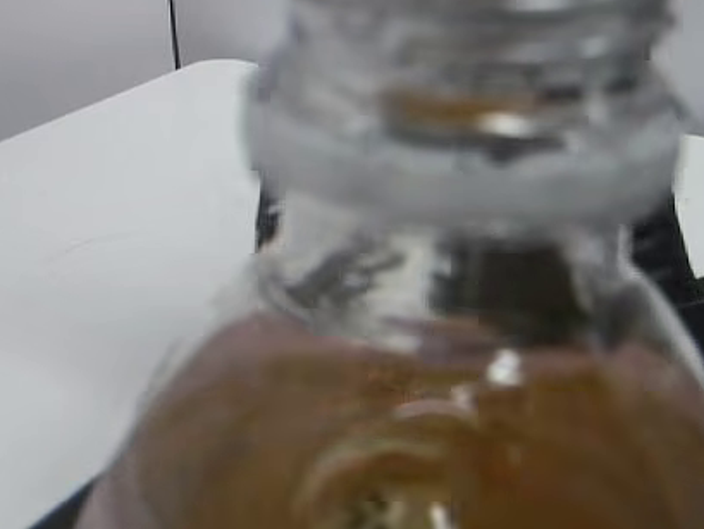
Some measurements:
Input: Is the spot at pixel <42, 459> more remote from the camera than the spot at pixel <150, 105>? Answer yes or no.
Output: No.
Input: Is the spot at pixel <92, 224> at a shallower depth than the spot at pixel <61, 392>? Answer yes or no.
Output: No.
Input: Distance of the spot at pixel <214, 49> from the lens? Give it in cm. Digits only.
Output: 79
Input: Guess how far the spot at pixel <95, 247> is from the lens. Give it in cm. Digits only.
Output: 46
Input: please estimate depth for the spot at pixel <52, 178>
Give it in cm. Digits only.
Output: 54
